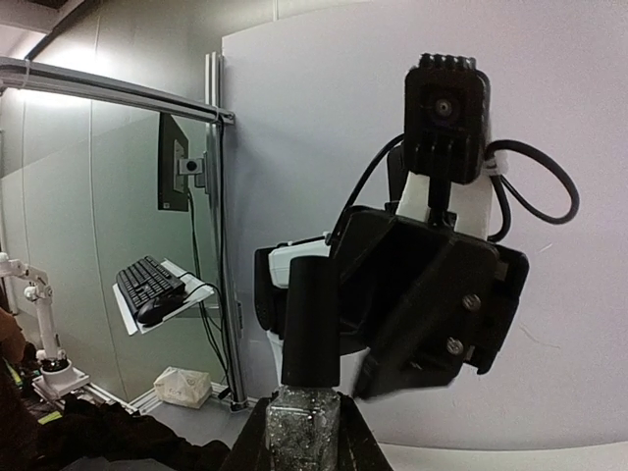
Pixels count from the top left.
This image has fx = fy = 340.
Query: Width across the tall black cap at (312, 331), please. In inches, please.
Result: 0.5 inches
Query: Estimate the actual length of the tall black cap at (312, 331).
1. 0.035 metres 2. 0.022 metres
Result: 1
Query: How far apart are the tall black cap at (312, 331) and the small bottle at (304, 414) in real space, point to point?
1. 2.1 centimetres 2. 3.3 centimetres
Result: 1
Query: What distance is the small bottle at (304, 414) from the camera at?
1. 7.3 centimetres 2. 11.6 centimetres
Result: 1
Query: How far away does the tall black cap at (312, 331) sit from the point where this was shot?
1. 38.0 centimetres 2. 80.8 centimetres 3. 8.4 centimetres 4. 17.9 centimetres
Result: 3
